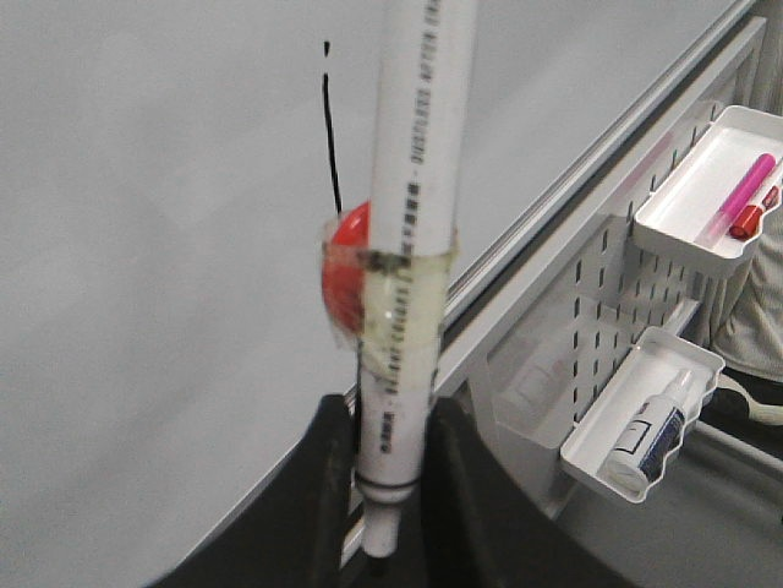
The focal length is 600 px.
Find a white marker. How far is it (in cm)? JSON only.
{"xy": [428, 33], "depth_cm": 8.6}
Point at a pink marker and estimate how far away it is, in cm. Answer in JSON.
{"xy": [760, 170], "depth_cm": 52.5}
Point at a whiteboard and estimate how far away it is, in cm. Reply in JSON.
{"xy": [169, 355], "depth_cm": 19.8}
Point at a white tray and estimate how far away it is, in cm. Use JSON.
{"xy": [675, 213], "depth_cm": 51.0}
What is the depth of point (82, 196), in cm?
16.0
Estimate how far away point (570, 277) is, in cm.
44.9
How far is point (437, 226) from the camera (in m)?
0.096
